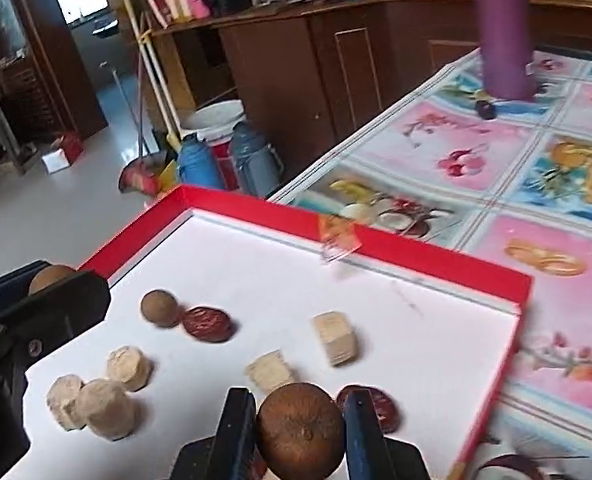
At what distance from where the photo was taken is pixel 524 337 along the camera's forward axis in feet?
0.748

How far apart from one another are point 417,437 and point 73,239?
2.200 m

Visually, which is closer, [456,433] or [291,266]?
[456,433]

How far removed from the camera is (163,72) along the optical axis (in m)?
2.037

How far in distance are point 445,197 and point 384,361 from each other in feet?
0.534

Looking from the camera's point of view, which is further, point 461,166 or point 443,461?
point 461,166

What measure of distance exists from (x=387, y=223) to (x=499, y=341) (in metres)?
0.131

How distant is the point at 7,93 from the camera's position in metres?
3.707

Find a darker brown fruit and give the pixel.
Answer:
[301,433]

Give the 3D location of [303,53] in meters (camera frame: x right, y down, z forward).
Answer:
(0.023, -0.596, 1.446)

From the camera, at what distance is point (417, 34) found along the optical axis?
4.374 feet

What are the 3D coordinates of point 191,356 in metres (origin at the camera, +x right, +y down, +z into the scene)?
(-0.058, 0.064, 0.257)

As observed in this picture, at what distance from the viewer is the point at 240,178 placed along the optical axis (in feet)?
5.576

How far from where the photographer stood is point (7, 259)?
6.954ft

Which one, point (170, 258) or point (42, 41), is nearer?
point (170, 258)

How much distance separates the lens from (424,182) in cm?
37.0

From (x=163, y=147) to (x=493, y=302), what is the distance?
89.82 inches

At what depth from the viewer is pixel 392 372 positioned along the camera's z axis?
225 mm
